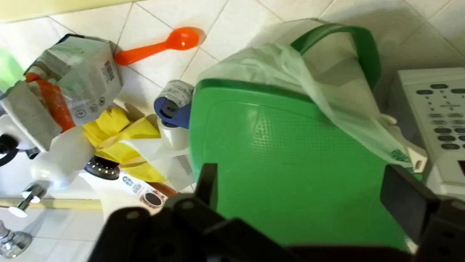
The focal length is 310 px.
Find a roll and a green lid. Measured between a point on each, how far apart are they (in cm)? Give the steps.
Roll: pixel (176, 95), depth ~ 48.4 cm
Green lid: pixel (280, 159), depth ~ 25.6 cm
Gap across the image ~ 16.3 cm
Depth gap = 48.4 - 25.6 = 22.8 cm
Straight-line distance = sqrt(gap across the image**2 + depth gap**2) = sqrt(16.3**2 + 22.8**2) = 28.0 cm
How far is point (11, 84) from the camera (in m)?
0.58
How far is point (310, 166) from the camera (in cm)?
25.3
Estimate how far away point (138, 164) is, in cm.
60.9
